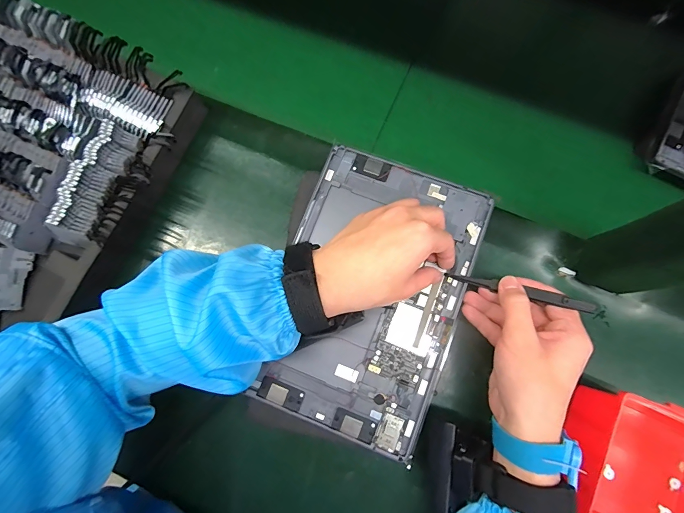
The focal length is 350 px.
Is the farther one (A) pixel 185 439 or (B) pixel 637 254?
(A) pixel 185 439

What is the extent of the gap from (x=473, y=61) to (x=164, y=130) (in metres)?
0.574

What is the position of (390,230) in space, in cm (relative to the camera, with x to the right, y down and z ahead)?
(3.5, -1.9, 25.2)

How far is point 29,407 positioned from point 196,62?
0.388 meters

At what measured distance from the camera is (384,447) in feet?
0.990

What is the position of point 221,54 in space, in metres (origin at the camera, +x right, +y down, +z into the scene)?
(-0.146, -0.245, 0.420)

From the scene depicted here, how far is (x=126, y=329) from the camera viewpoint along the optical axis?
0.240m

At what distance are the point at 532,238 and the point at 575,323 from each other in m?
0.105

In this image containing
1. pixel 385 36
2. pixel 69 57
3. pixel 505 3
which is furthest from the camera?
pixel 385 36

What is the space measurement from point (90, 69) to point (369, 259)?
36.2 centimetres

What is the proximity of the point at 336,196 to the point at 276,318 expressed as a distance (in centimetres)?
15.7

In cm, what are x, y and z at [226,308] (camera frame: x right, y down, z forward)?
(-7.7, 3.5, 23.2)

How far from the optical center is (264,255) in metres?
0.250

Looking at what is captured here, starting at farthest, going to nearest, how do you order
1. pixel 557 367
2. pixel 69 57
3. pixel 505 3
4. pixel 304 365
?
pixel 505 3 > pixel 69 57 > pixel 304 365 > pixel 557 367

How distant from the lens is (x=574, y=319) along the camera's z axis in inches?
10.85

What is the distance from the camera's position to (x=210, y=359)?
22.7cm

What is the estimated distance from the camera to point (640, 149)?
0.369 metres

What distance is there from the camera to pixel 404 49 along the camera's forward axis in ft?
2.151

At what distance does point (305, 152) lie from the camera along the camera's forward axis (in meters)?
0.380

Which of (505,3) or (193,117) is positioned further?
(505,3)

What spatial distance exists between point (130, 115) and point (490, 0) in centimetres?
59.7

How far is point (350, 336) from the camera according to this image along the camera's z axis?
32.8cm
